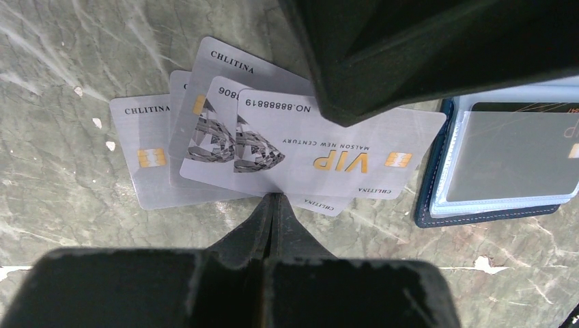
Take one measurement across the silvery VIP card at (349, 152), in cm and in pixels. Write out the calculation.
Physical size ≈ 9.1 cm
Endpoints: (237, 139), (420, 161)
Size in the image = √((420 - 237)² + (161 - 139)²) = 184 px
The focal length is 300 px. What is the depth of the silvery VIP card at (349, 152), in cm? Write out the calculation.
Distance from the camera = focal length · physical size / size in the image = 300 · 9.1 / 184 = 14.8 cm
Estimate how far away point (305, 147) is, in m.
0.13
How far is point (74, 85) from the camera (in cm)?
11.4
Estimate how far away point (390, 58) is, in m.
0.07
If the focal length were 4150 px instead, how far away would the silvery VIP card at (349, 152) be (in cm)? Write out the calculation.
Distance from the camera = focal length · physical size / size in the image = 4150 · 9.1 / 184 = 205.2 cm
